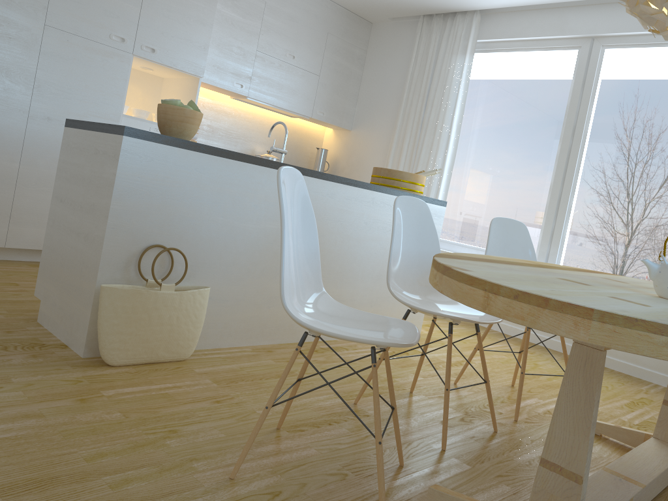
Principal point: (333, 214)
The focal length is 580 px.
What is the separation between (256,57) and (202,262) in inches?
116

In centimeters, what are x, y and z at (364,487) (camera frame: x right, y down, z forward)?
(9, 82, 172)

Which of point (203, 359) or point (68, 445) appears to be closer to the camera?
point (68, 445)

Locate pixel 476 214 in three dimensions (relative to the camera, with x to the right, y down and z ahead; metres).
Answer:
(1.27, 0.00, 5.13)

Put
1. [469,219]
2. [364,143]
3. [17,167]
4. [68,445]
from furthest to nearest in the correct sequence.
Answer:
[364,143], [469,219], [17,167], [68,445]

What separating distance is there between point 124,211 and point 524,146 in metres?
3.59

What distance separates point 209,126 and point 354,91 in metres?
1.63

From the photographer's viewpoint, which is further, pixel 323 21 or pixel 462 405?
pixel 323 21

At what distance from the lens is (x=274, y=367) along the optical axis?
8.81 feet

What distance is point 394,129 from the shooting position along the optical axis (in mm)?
5655

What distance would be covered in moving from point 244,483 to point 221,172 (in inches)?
56.5

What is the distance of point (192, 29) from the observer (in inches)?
174

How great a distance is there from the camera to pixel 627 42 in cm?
438

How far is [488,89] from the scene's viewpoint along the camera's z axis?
5.18 metres

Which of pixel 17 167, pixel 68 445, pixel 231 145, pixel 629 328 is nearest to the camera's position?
pixel 629 328

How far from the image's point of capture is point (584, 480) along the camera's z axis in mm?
1455

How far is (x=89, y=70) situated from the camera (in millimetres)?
3921

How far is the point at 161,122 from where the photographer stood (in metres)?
2.58

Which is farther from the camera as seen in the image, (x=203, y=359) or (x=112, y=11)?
(x=112, y=11)

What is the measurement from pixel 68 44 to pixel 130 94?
0.97 meters

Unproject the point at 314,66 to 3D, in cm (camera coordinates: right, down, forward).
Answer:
(-19, -144, 563)

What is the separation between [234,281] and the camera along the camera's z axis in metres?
2.81

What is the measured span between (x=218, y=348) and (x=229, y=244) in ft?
1.69
